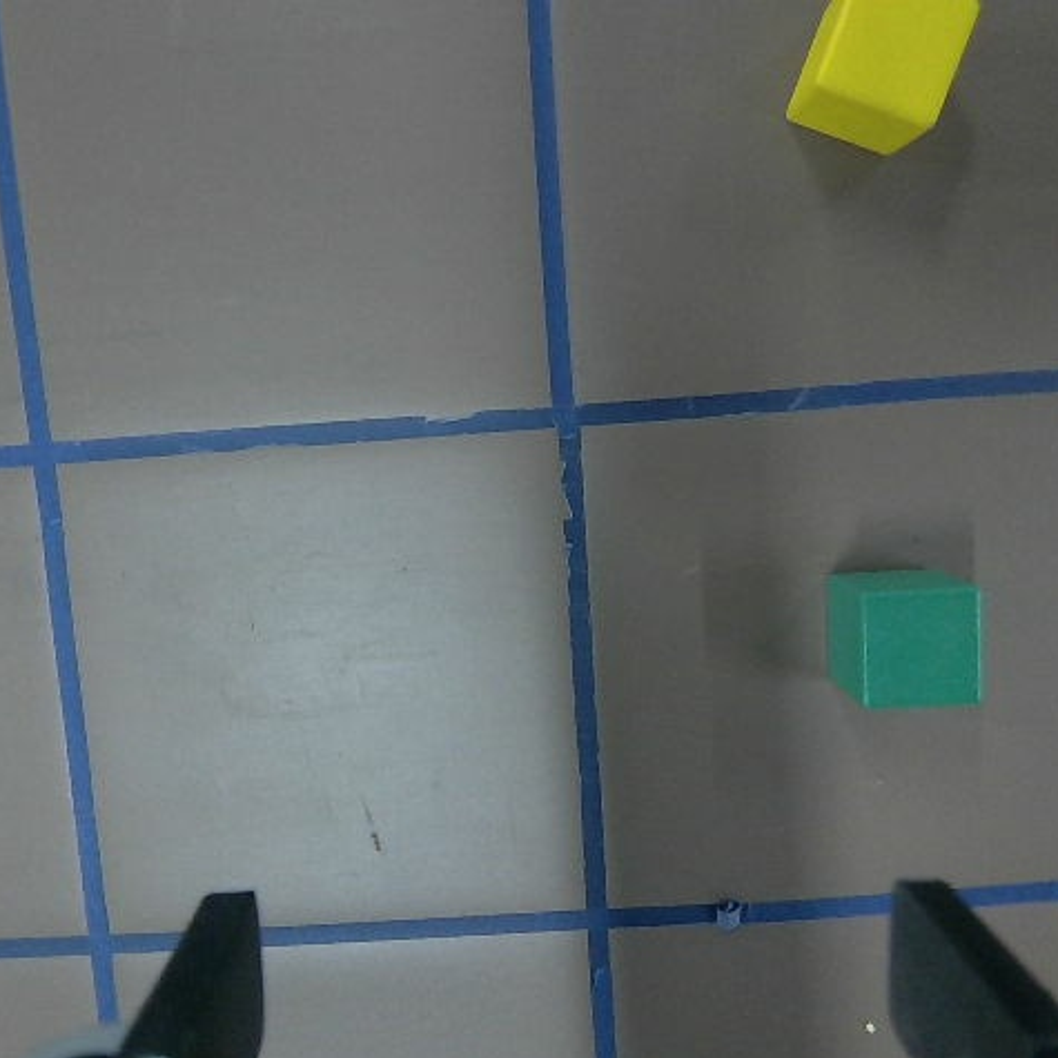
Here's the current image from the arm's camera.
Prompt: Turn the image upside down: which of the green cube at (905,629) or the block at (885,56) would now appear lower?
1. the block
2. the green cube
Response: 1

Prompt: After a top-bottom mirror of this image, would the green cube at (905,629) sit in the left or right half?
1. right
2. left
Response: 1

